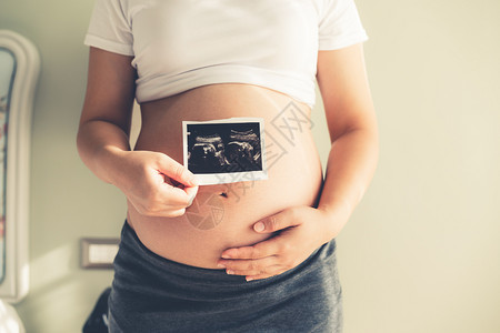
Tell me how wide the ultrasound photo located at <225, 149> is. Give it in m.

0.105 m

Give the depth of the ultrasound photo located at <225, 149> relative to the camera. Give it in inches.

23.0 in

